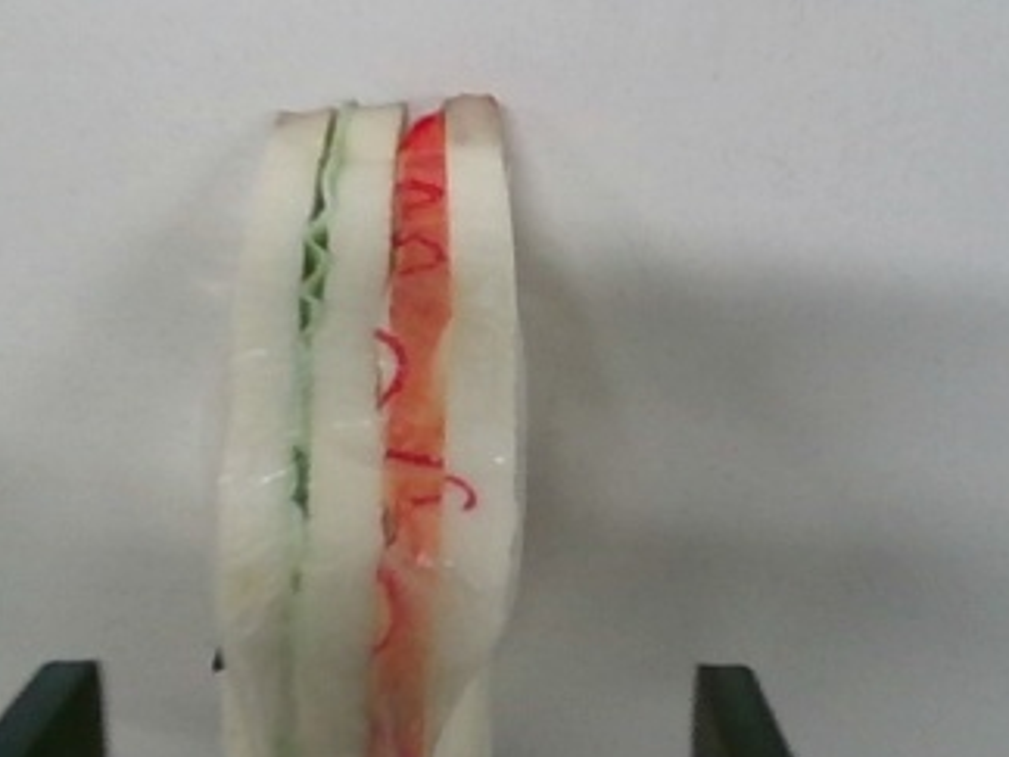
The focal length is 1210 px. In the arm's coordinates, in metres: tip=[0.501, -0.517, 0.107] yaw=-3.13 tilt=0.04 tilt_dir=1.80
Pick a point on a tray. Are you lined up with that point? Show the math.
Tray: at (991, 266)
Going straight down, the gripper lands at: (415, 634)
Offset right in the image ≈ 0.120 m
Offset up in the image ≈ 0.041 m
Image right, in the arm's axes = (cos(yaw), sin(yaw)) = (cos(-3.13), sin(-3.13)) = (-1.000, -0.012)
Image up, in the arm's axes = (-sin(yaw), cos(yaw)) = (0.012, -1.000)
Move = offset right × image right + offset up × image up = 0.120 × (-1.000, -0.012) + 0.041 × (0.012, -1.000) = (-0.120, -0.042) m
Target = tip + move = (0.501, -0.517) + (-0.120, -0.042) = (0.381, -0.559) m
Length of the move = √((-0.120)² + (-0.042)²) = 0.127 m
Lined up (within 0.02 m)? 0.127 ≥ 0.02, so no
